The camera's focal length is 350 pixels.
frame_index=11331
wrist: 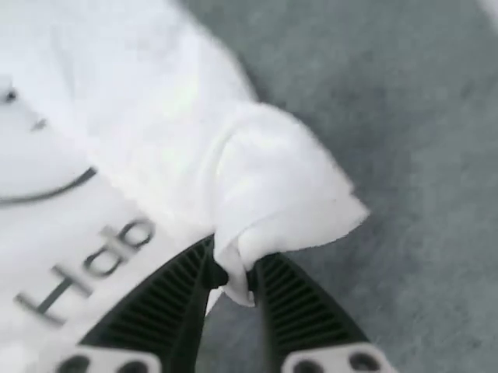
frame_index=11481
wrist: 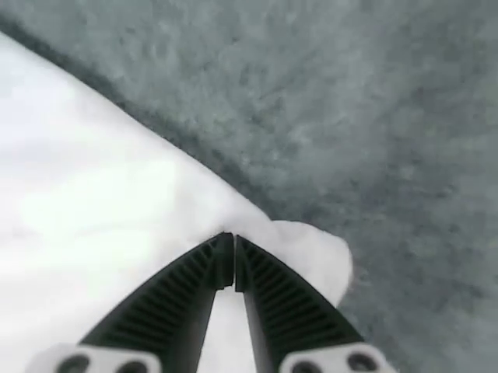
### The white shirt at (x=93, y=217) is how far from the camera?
12.2 cm

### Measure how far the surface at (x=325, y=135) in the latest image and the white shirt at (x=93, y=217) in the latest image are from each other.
9.0 cm

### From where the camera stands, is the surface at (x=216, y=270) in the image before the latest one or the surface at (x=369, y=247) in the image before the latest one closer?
the surface at (x=216, y=270) in the image before the latest one

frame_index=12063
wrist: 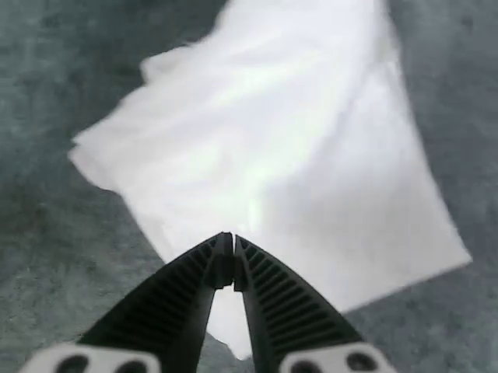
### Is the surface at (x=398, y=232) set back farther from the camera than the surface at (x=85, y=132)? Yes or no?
yes

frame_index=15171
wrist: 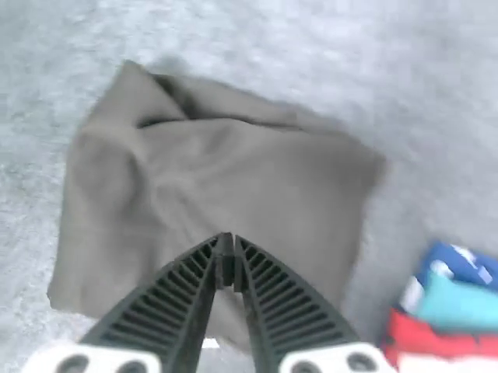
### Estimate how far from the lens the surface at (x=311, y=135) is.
23.2 cm

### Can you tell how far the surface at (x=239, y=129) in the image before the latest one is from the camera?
18.2 cm

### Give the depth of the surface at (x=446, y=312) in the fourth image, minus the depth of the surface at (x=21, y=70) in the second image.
11.2 cm

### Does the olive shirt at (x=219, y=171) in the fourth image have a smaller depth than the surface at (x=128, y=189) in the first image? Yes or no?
no

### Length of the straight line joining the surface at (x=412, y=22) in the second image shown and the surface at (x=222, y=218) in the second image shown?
10.2 cm

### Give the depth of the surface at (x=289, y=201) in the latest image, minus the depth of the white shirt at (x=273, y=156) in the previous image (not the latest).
4.8 cm

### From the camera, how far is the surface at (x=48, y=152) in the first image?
13.5 cm

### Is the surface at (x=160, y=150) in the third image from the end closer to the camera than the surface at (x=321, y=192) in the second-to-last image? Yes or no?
yes

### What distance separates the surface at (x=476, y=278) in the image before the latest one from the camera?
22.3 cm

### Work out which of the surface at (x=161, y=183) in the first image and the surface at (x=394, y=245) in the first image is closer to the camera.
the surface at (x=161, y=183) in the first image

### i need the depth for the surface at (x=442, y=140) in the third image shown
18.8 cm

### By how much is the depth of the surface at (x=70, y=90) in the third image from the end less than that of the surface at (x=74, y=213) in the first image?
2.5 cm

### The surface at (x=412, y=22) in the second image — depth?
13.1 cm

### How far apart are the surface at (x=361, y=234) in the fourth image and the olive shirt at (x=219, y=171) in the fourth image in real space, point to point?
10.6 cm

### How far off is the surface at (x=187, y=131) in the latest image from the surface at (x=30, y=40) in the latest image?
10.8 cm

